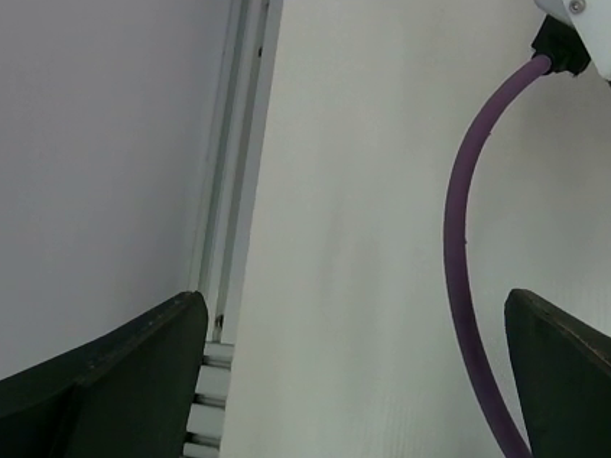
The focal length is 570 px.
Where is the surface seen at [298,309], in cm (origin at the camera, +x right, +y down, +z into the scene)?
(-0.5, 5.9, 41.0)

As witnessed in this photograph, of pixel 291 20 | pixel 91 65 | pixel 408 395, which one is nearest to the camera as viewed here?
pixel 408 395

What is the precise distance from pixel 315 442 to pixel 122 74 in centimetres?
29.5

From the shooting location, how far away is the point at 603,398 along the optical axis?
0.086 meters

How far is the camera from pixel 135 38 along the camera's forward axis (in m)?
0.428

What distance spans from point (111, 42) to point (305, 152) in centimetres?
15.7

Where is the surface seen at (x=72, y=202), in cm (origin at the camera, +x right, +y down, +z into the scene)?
(-15.3, -1.7, 38.5)

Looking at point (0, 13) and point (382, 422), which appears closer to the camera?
point (0, 13)

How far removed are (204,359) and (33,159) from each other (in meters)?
0.194

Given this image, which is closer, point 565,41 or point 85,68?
point 565,41

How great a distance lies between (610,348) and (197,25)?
465mm

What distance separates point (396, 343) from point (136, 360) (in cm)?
29.2

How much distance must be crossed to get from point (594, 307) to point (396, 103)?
0.644 ft

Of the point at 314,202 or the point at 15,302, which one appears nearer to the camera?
the point at 15,302

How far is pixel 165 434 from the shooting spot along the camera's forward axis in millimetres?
121

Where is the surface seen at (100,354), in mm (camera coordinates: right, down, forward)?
(-36, 22, 102)

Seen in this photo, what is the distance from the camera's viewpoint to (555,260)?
0.348m

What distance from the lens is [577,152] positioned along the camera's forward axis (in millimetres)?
356

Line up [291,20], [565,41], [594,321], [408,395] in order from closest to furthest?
1. [565,41]
2. [594,321]
3. [408,395]
4. [291,20]

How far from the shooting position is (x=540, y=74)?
8.67 inches

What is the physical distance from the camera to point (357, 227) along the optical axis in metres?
0.406

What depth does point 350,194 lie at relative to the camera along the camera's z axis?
413 millimetres

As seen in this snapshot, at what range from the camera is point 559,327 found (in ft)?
0.354
